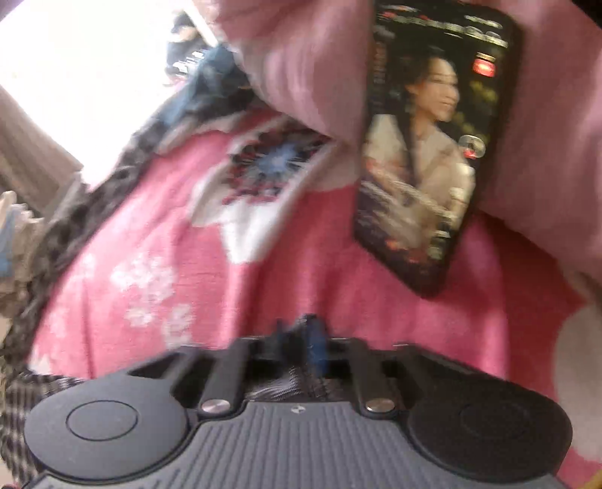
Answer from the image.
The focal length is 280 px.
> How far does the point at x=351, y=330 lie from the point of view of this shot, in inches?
About 6.0in.
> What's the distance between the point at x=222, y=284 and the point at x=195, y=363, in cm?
About 14.0cm.
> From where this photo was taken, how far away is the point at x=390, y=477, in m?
About 0.034m.
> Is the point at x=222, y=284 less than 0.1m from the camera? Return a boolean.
False
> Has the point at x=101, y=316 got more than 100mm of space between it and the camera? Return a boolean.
True
